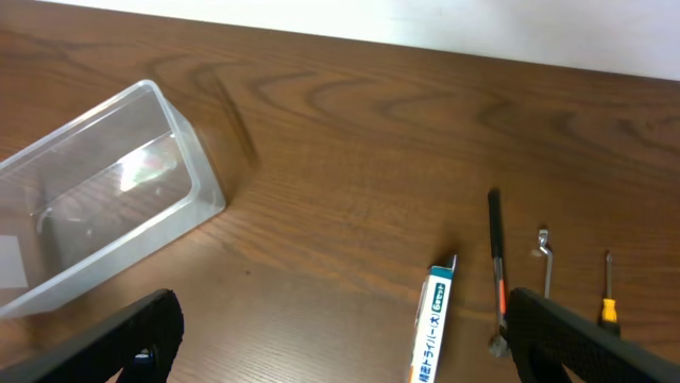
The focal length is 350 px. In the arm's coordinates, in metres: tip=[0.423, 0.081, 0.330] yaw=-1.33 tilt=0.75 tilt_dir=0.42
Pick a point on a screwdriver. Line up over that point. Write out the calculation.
Screwdriver: at (608, 320)
Going straight down, the gripper lands at: (384, 303)
Offset right in the image ≈ 0.236 m
Offset up in the image ≈ -0.015 m
Image right, in the arm's axes = (cos(yaw), sin(yaw)) = (cos(-1.33), sin(-1.33)) = (0.238, -0.971)
Image up, in the arm's axes = (-sin(yaw), cos(yaw)) = (0.971, 0.238)
Move = offset right · image right + offset up · image up = 0.236 · (0.238, -0.971) + (-0.015) · (0.971, 0.238) = (0.042, -0.233) m
Goal = tip + move = (0.423, 0.081) + (0.042, -0.233) = (0.465, -0.152) m
Length of the move = √(0.042² + (-0.233)²) = 0.237 m
Lined up already (within 0.02 m)? 0.237 ≥ 0.02, so no
